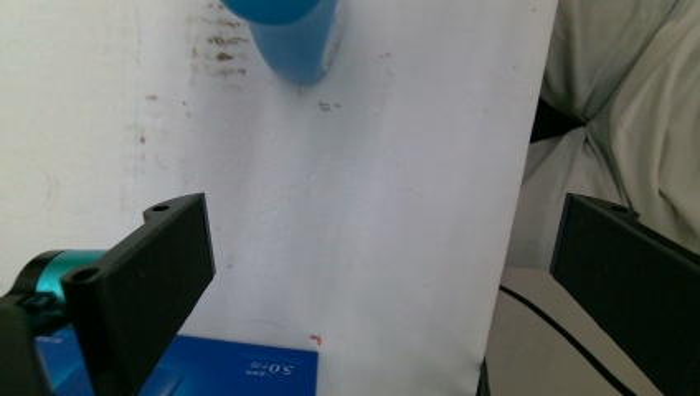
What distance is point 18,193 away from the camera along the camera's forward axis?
0.870ft

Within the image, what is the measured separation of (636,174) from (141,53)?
1.629 feet

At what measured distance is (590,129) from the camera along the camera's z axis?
1.489 ft

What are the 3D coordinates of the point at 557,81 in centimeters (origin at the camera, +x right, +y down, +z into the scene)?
(25.8, -14.5, 44.4)

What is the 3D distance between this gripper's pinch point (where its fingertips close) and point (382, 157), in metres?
0.17

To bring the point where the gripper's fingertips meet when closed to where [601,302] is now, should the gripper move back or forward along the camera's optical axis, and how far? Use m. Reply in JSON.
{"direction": "back", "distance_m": 0.029}

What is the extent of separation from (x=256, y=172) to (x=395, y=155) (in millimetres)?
107

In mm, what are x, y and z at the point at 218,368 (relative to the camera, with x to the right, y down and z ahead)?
(-95, 123, 257)

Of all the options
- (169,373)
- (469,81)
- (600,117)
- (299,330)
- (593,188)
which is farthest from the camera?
(600,117)

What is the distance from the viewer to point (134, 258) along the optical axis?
0.214ft

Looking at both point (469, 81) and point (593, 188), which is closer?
point (469, 81)

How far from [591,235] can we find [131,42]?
297mm

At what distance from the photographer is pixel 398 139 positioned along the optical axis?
27.5 cm

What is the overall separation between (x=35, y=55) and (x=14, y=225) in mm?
127

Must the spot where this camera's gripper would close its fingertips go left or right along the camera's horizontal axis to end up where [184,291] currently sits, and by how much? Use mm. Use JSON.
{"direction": "left", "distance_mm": 49}

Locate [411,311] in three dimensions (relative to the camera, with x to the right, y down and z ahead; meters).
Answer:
(0.051, 0.094, 0.297)

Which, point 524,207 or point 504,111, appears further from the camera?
point 524,207

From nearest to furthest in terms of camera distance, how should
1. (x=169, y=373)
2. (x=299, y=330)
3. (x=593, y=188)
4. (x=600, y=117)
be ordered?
(x=169, y=373)
(x=299, y=330)
(x=593, y=188)
(x=600, y=117)

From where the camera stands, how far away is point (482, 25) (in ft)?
0.87

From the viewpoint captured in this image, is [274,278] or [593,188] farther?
[593,188]

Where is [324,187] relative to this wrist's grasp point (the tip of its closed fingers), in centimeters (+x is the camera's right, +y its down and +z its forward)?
(-3.0, -1.0, 16.6)

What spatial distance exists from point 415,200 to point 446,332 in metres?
0.12

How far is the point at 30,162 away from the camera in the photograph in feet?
0.86

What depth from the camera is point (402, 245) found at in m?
0.29

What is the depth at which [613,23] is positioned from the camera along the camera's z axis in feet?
1.28

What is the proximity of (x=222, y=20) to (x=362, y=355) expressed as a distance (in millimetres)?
283

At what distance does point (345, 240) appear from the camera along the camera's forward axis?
0.28 metres
